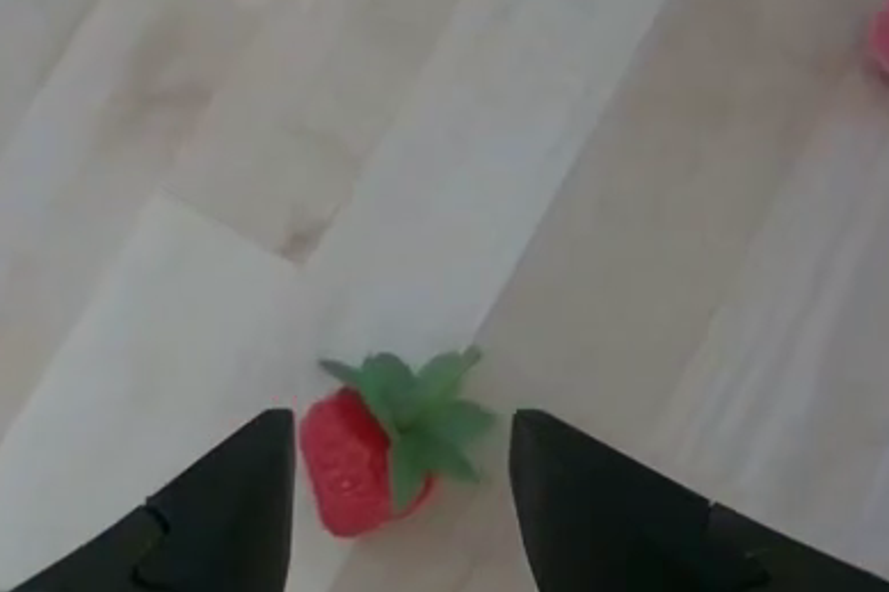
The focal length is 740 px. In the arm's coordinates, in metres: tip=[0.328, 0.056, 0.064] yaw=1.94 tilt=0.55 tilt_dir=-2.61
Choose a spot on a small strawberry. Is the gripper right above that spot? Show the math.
Small strawberry: at (387, 435)
Where the gripper would land: (410, 453)
Error right in the picture ≈ -0.004 m
Error up in the picture ≈ 0.003 m
Picture right, in the arm's axes = (cos(yaw), sin(yaw)) = (cos(1.94), sin(1.94)) = (-0.361, 0.933)
Picture up, in the arm's axes = (-sin(yaw), cos(yaw)) = (-0.933, -0.361)
Move = error right × picture right + error up × picture up = -0.004 × (-0.361, 0.933) + 0.003 × (-0.933, -0.361) = (-0.001, -0.005) m
Goal = tip + move = (0.328, 0.056) + (-0.001, -0.005) = (0.327, 0.051) m
Distance to move = √((-0.001)² + (-0.005)²) = 0.005 m
Lined up (within 0.02 m)? 0.005 < 0.02, so yes
